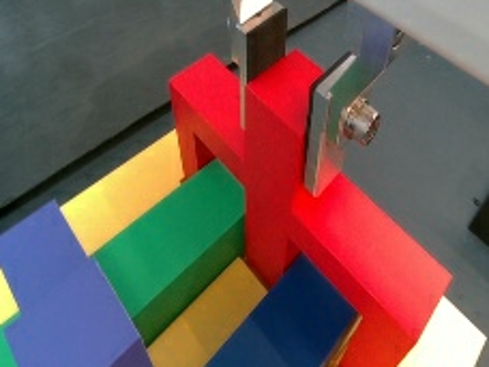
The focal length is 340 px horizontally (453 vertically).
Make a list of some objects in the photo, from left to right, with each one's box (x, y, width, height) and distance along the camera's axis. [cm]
1. dark blue block: [0, 202, 88, 107], 15.2 cm
2. yellow board: [62, 131, 120, 122], 22.3 cm
3. green block: [94, 161, 150, 182], 17.1 cm

